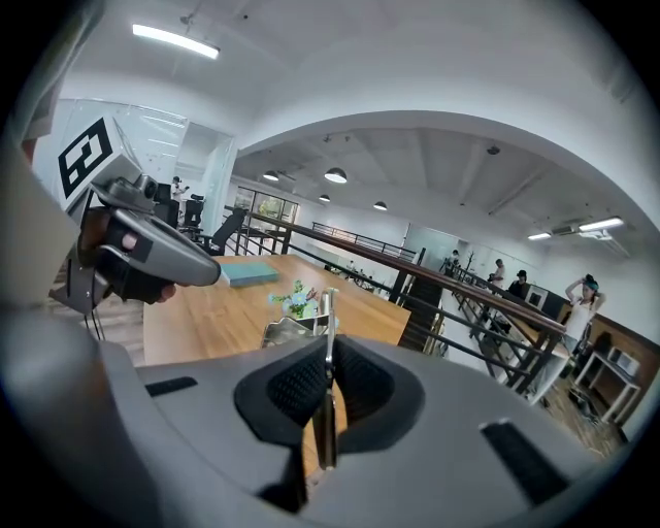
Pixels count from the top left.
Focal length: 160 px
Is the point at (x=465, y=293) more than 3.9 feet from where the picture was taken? no
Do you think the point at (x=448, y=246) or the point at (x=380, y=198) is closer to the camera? the point at (x=448, y=246)
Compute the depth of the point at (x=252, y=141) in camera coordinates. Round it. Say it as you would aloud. seven feet
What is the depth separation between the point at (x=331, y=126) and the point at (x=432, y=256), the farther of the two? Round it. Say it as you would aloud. eleven feet
